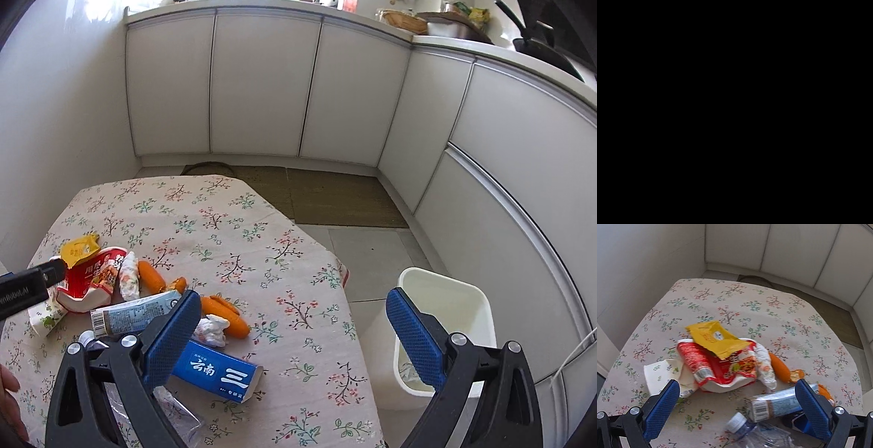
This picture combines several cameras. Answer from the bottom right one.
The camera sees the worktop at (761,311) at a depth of 350 mm.
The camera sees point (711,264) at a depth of 941 mm.
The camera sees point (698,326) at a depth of 261 mm.
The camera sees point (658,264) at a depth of 470 mm.
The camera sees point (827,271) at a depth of 722 mm.
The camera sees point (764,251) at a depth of 763 mm.
